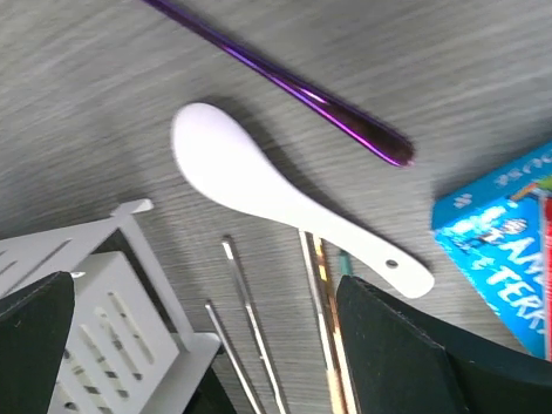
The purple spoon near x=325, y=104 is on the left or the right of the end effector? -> Right, as far as I can tell.
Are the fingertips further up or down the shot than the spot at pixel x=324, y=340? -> In the shot, the fingertips appear further up.
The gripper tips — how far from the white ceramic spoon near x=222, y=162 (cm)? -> Around 7.0 centimetres, I'd say.
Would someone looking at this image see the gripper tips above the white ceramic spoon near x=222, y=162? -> No.
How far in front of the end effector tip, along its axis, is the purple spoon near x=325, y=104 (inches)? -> Close to 2.8 inches.
